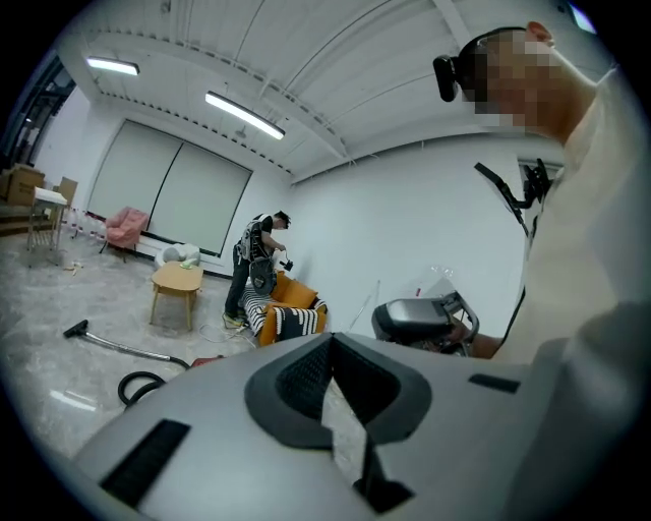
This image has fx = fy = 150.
How far is the person at 242,278 from me, looking through this camera?
Roughly 173 cm.
Please report the distance between the lens and the spot at 432,160.
Roughly 127 cm.
What is the depth value of the spot at 396,331?
Roughly 13 cm.
Is the gap between the camera and the spot at 462,171 smaller than 200 cm?
Yes.
